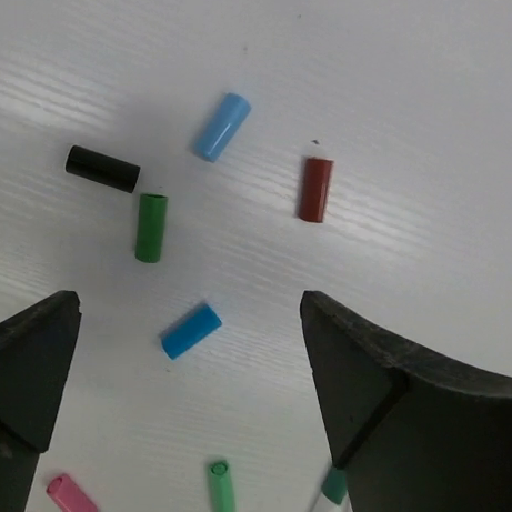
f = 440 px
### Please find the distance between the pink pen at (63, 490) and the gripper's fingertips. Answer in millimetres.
146 mm.

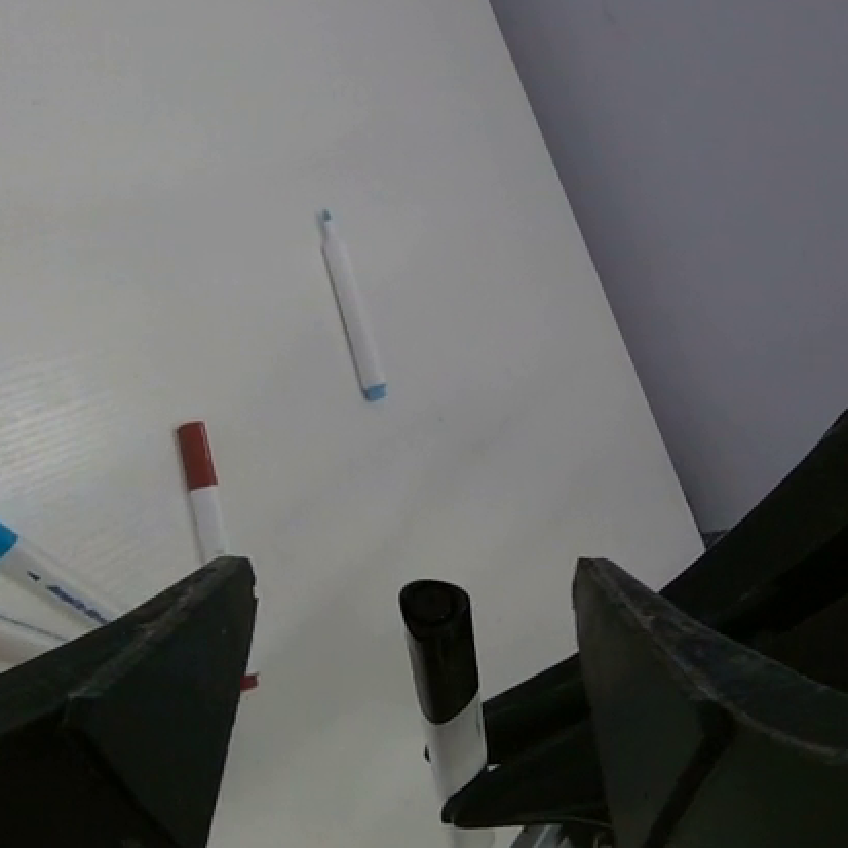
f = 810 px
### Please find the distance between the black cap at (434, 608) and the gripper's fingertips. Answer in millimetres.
12 mm.

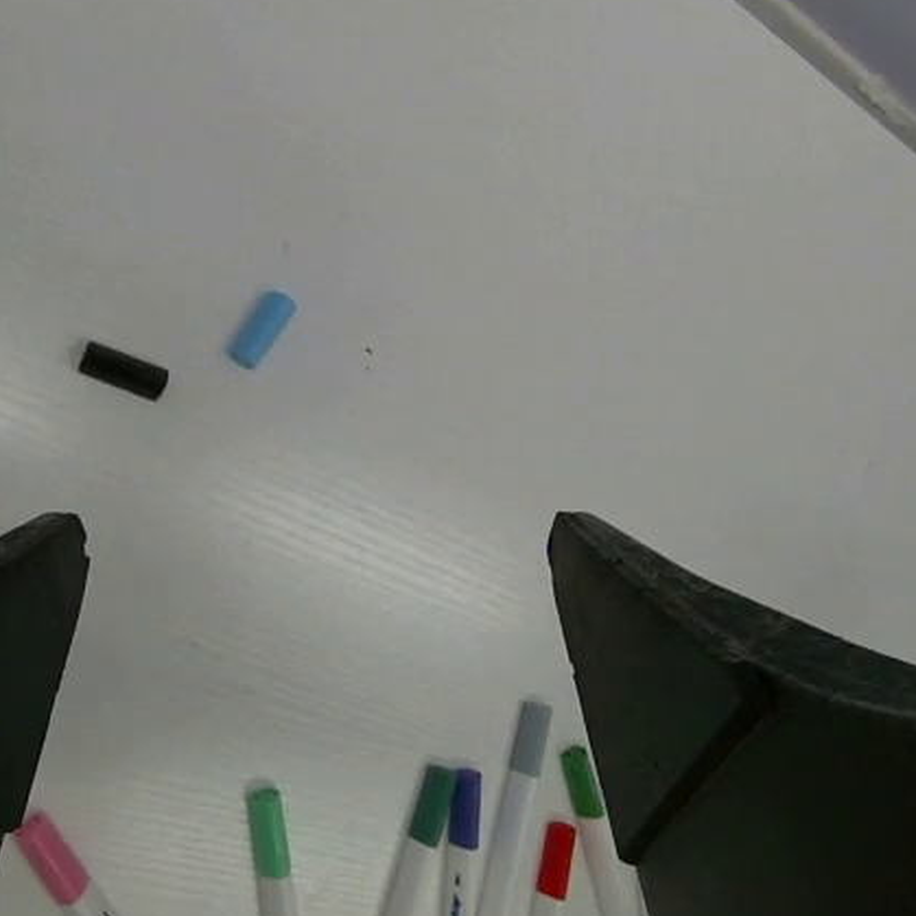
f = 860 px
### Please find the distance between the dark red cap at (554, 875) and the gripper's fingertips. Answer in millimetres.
305 mm.

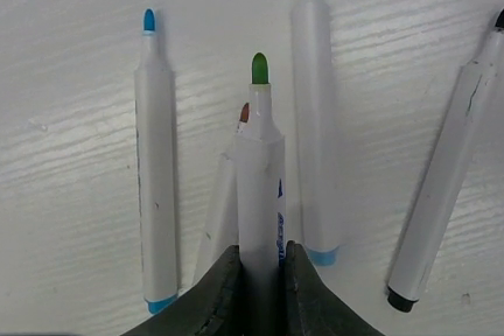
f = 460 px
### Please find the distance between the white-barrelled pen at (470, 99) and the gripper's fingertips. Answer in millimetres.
90 mm.

